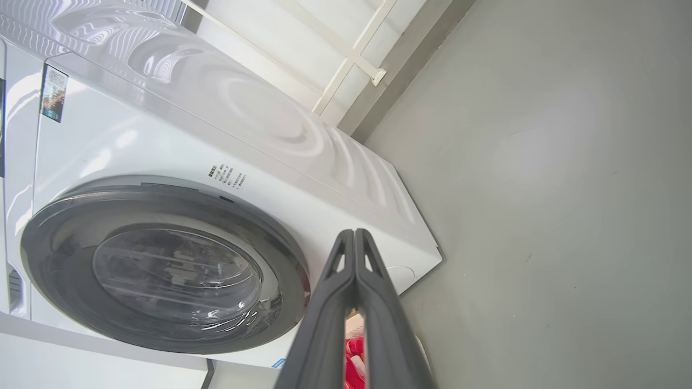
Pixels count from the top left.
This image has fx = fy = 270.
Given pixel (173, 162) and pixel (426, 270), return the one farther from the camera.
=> pixel (426, 270)
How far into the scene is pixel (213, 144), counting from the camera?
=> approximately 14.6 in
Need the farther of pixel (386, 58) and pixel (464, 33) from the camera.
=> pixel (386, 58)
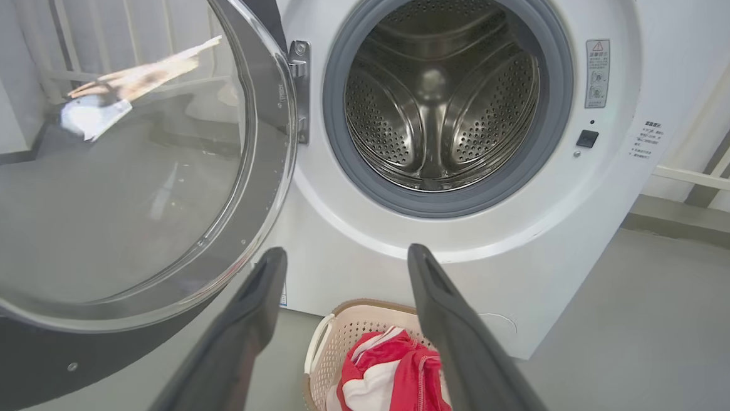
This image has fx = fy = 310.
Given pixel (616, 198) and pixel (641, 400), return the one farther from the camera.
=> pixel (641, 400)
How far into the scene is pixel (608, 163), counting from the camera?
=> approximately 16.5 in
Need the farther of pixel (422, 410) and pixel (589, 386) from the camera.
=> pixel (589, 386)
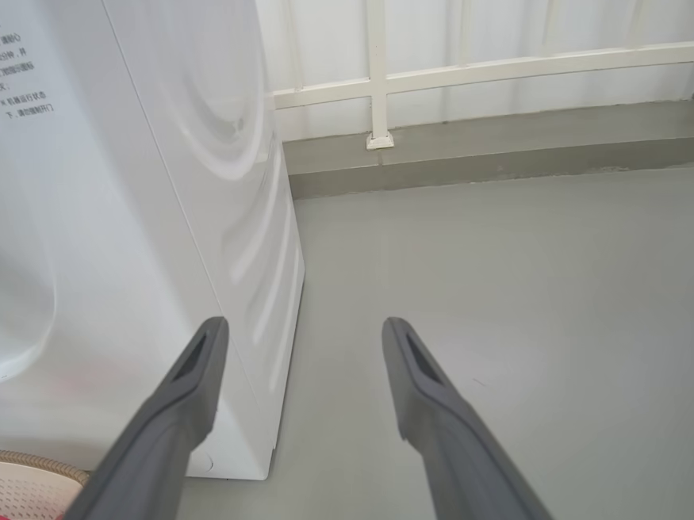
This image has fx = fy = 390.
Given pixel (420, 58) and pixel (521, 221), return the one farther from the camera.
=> pixel (420, 58)
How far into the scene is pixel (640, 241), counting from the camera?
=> approximately 32.9 in
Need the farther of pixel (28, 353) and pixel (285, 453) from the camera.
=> pixel (285, 453)
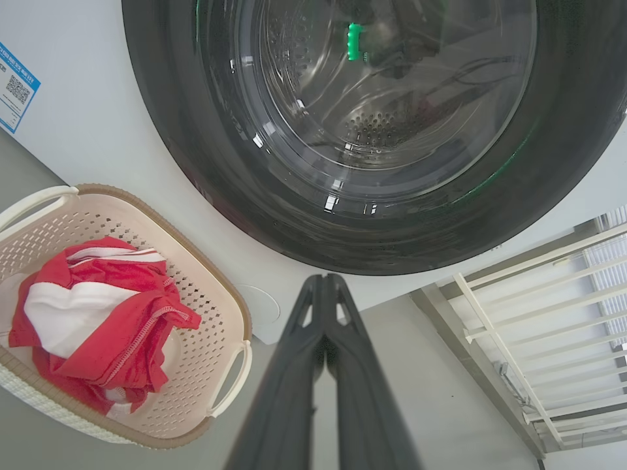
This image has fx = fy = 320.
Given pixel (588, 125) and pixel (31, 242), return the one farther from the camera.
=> pixel (31, 242)
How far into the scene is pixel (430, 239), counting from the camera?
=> approximately 16.1 in
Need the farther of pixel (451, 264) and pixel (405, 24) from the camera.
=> pixel (451, 264)
